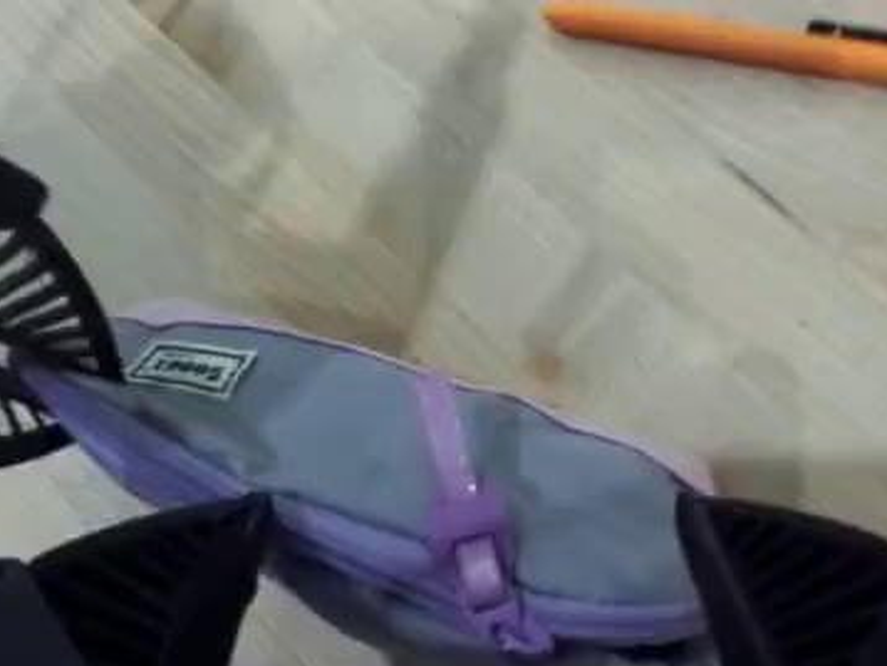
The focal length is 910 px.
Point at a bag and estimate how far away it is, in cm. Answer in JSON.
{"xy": [481, 548], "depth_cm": 19.2}
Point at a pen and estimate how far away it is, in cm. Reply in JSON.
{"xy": [838, 50], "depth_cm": 27.0}
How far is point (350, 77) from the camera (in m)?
0.322
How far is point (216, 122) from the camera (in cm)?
33.6
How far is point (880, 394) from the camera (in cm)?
27.2
